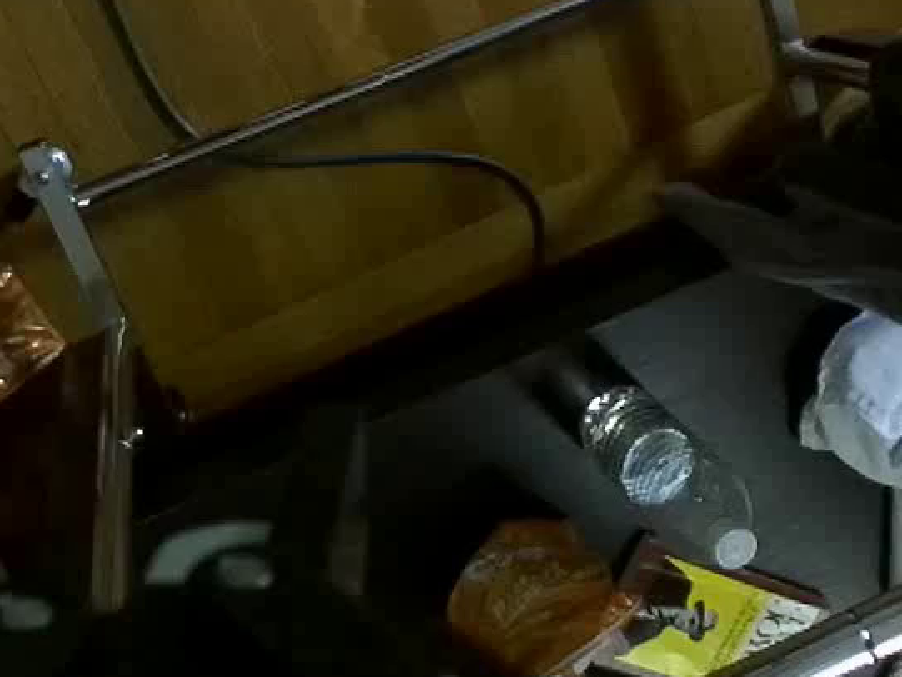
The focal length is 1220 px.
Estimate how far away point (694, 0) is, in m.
1.292
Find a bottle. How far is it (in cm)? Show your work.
Position in the image: (677, 479)
Edges: (593, 396), (752, 556)
Span in the image = √((752 - 593)² + (556 - 396)²) = 226 px
True span ≈ 15.5 cm
Depth = focal length · true span / span in the image = 1220 · 15.5 / 226 = 83.7 cm
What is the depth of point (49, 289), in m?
1.205
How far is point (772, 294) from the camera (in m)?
0.895
